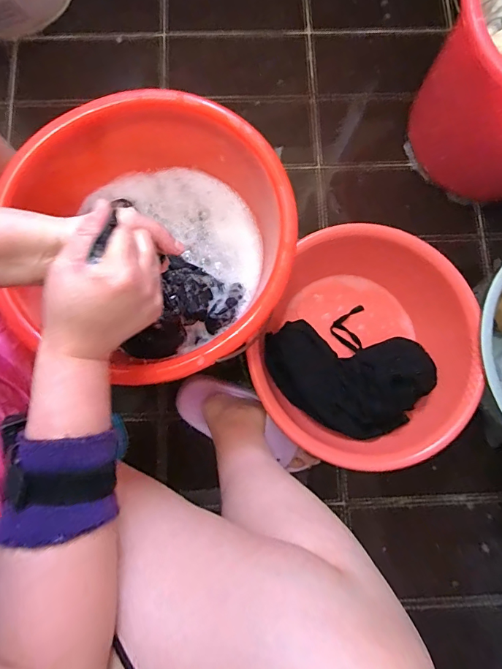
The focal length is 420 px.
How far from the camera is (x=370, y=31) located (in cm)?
80.1

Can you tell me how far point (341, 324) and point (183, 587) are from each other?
20.27 inches

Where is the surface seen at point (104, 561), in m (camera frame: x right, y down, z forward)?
(-0.112, 0.165, 0.344)

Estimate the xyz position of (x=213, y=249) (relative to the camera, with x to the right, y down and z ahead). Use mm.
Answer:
(-58, -138, 623)

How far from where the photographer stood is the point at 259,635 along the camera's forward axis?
32.3 centimetres

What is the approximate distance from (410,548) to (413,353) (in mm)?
320

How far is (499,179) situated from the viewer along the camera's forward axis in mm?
699

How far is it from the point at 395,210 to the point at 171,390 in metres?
0.54

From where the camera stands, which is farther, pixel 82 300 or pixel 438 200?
pixel 438 200

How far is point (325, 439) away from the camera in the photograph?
662 mm

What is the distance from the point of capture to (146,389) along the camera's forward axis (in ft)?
2.51

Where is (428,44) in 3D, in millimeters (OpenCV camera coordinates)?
(383, -629, 815)

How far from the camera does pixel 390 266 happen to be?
0.68 meters

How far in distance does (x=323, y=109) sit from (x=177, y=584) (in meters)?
0.80

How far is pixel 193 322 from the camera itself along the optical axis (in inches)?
23.47

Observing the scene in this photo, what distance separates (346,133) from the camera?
0.79 m

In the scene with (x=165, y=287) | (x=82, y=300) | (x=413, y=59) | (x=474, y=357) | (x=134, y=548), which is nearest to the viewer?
(x=82, y=300)

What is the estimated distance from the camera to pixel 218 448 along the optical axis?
0.60m

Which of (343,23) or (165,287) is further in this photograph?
(343,23)

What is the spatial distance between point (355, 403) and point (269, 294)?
328 millimetres

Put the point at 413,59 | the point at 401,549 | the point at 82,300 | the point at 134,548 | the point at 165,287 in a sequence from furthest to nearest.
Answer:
the point at 413,59
the point at 401,549
the point at 165,287
the point at 134,548
the point at 82,300

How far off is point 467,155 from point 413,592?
0.74 meters

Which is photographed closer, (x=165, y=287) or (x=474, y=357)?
(x=165, y=287)
